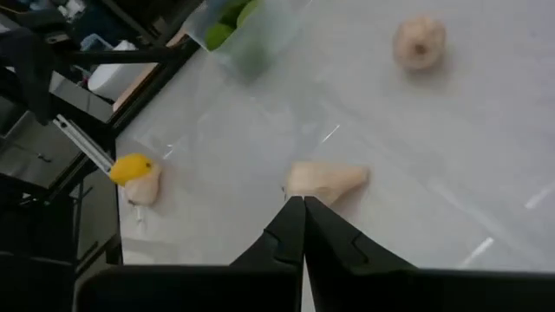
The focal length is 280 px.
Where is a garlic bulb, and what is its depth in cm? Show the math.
Location: (419, 42)
Edges: (419, 17), (419, 68)
Span in pixels = 68 − 17 = 51 px
Actual span ≈ 3.9 cm
Depth = focal length × actual span ÷ span in pixels = 280 × 3.9 ÷ 51 = 21.4 cm
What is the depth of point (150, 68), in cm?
61.0
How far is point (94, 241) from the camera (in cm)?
216.9
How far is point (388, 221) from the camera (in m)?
0.200
